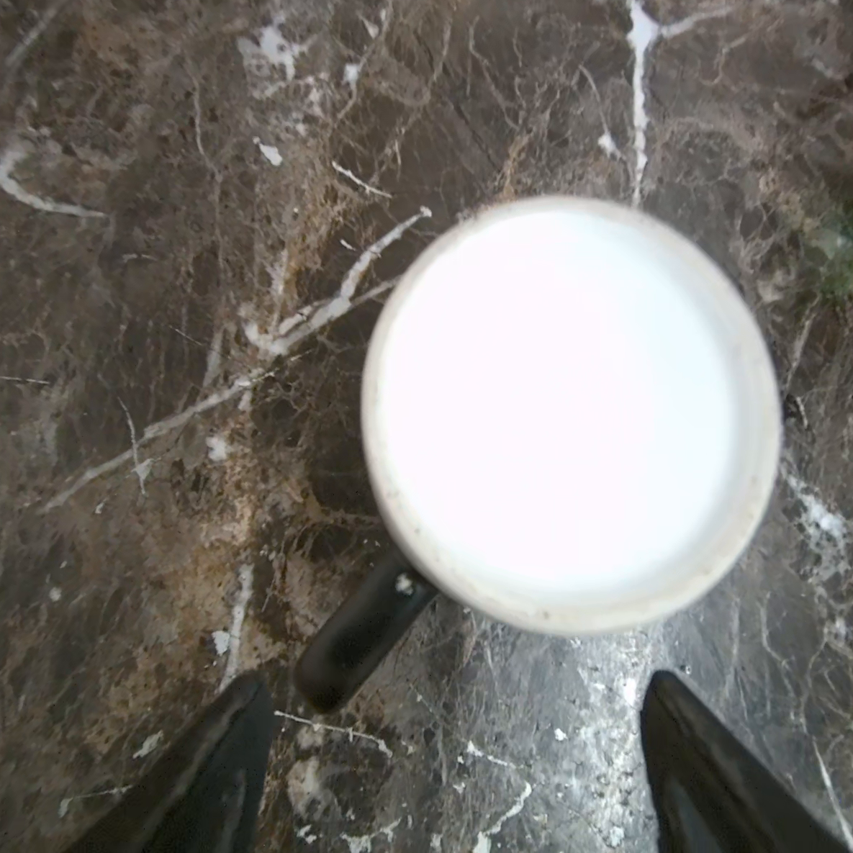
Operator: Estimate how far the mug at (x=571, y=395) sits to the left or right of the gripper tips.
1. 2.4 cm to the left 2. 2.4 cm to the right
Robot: 2
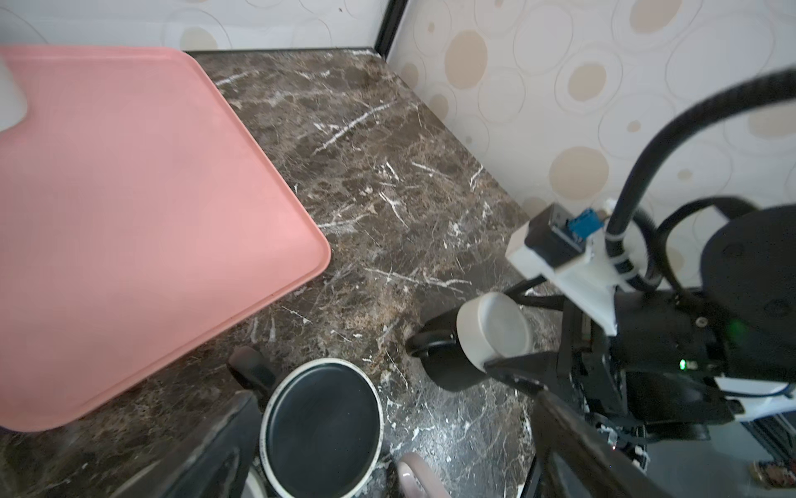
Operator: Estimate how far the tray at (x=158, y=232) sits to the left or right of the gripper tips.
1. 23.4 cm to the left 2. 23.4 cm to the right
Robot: 1
